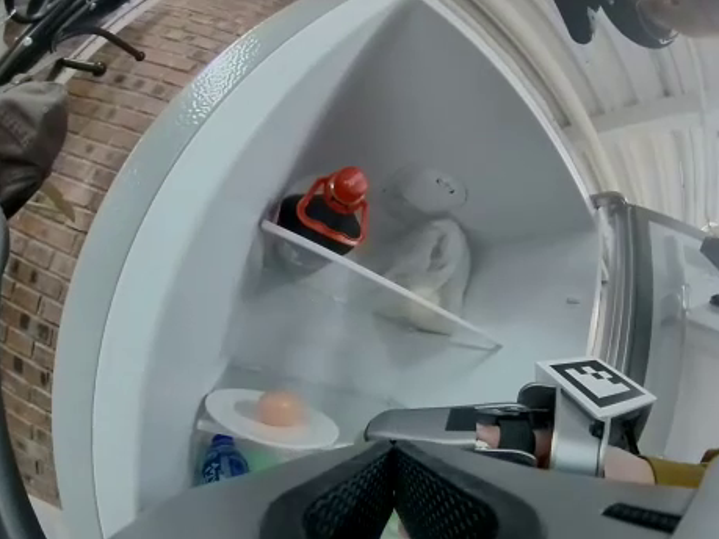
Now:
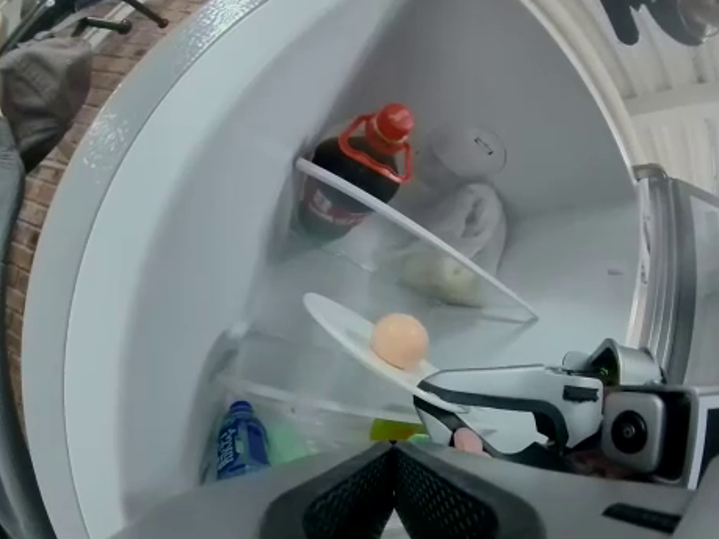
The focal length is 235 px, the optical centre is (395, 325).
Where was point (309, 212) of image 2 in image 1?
[280, 255]
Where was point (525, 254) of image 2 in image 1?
[489, 283]
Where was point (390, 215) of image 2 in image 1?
[352, 267]
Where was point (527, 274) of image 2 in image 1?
[491, 303]
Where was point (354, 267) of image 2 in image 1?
[327, 299]
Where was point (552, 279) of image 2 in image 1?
[514, 308]
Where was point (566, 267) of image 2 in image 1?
[527, 296]
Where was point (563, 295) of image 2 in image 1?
[524, 323]
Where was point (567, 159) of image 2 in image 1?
[525, 195]
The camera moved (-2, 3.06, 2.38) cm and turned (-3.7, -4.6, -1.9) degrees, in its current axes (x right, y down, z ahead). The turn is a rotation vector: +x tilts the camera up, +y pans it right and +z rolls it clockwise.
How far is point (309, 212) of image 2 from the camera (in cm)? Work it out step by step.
Same point in image 1: (280, 255)
Lens distortion: too large to triangulate
Depth by eye ≈ 30.3 cm
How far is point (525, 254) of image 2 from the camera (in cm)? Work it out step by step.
Same point in image 1: (489, 283)
Lens distortion: too large to triangulate
Depth by eye ≈ 41.9 cm
